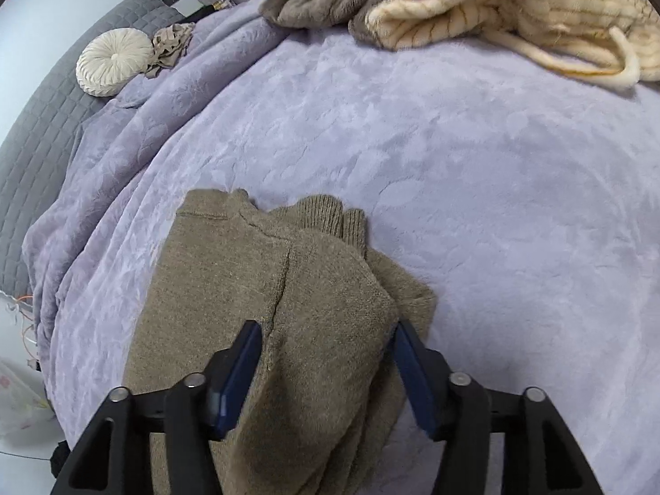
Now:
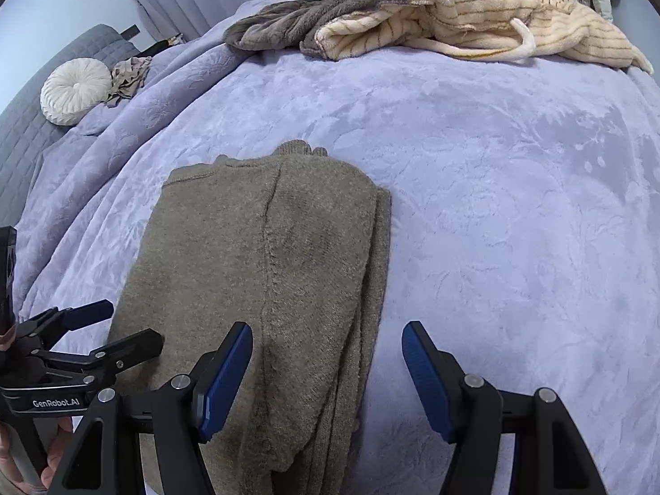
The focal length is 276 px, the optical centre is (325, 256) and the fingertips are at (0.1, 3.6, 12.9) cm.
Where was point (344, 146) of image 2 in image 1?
[391, 204]
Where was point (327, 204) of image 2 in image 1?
[337, 329]
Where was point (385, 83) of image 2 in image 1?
[456, 106]
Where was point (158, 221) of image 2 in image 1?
[163, 262]
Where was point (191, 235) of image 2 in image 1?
[191, 300]
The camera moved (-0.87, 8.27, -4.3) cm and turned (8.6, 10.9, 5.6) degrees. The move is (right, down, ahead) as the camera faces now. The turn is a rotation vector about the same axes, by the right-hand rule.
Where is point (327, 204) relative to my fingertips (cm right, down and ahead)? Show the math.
In image 1: (337, 329)
Lens distortion: small
With the camera's turn undone = (337, 329) rotated by (-8.6, -10.9, -5.6) degrees = (293, 377)
Parallax in y = 377 - 204 = 173 px
Pixels from centre = 377 - 256 = 121 px
Depth = (focal length * move down - pixels from centre * move ahead) / parallax = (276 * 8.27 - 121 * (-4.3)) / 173 = (2282.52 - (-520.3)) / 173 = 2802.82 / 173 = 16.2 cm
Right of the camera = (x - centre x) * depth / focal length = (327 - 325) * 16.2 / 276 = 0.1 cm
Down from the camera = (y - centre y) * depth / focal length = (204 - 256) * 16.2 / 276 = -3.1 cm
Offset = (right, down, depth) - fingertips = (0.1, -3.1, 16.2) - (0.1, 3.6, 12.9) = (0.0, -6.7, 3.3) cm
Is that point where the fingertips would close? no
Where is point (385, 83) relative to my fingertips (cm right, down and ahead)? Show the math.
In image 1: (456, 106)
Lens distortion: too large to triangulate
Depth by eye ≈ 22.6 cm
Right of the camera ≈ 5.8 cm
Down from the camera ≈ -16.9 cm
Offset = (right, down, depth) - fingertips = (5.8, -16.9, 22.6) - (0.1, 3.6, 12.9) = (5.7, -20.5, 9.7) cm
Is that point where the fingertips would close? no
